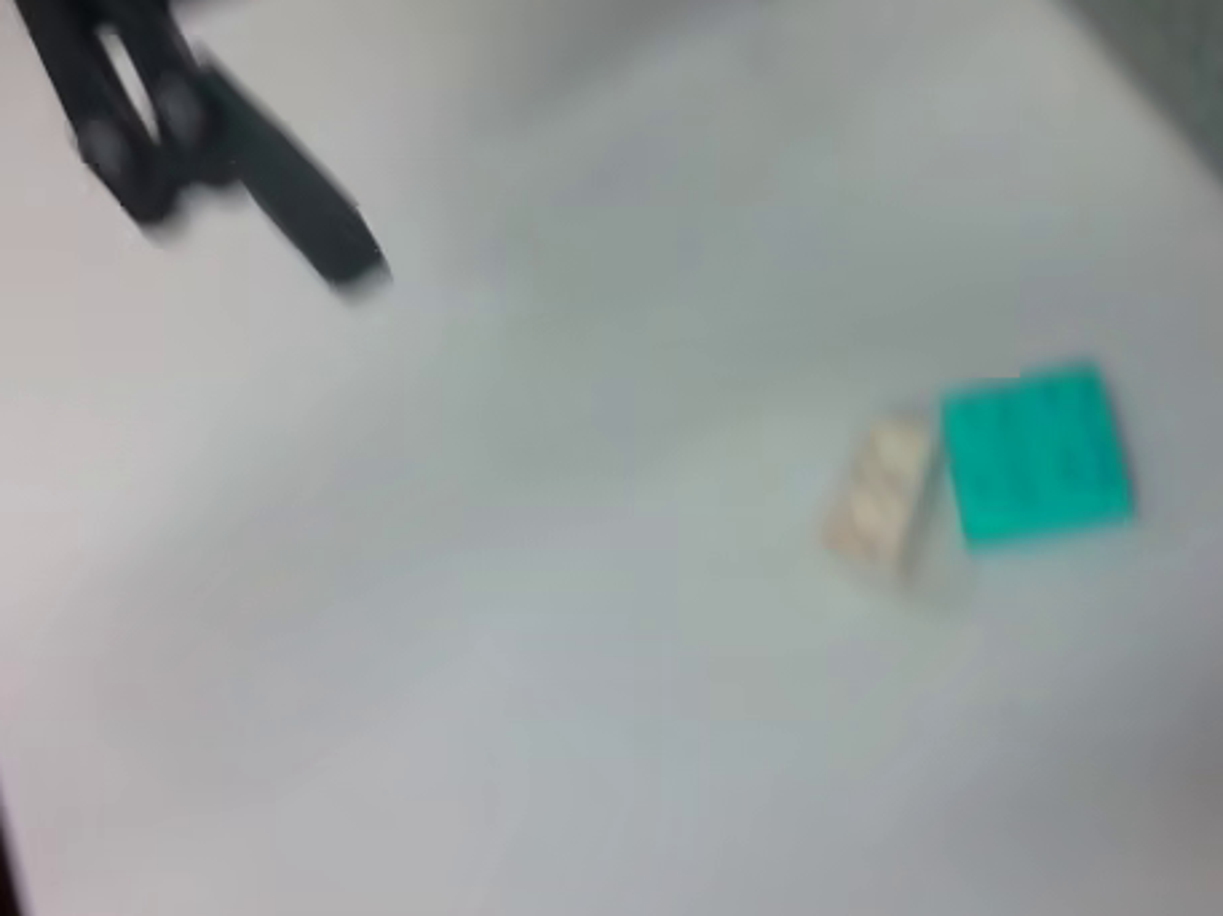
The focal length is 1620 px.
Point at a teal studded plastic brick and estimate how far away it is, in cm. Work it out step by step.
Position in the image: (1037, 445)
Edges: (951, 475), (1118, 439)
Apparent size = sqrt((1118 - 951)^2 + (475 - 439)^2) = 171 px
True size: about 3.2 cm
Depth = focal length * true size / apparent size = 1620 * 3.2 / 171 = 30.3 cm
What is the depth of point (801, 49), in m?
0.388
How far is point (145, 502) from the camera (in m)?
0.379
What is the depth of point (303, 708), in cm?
34.1
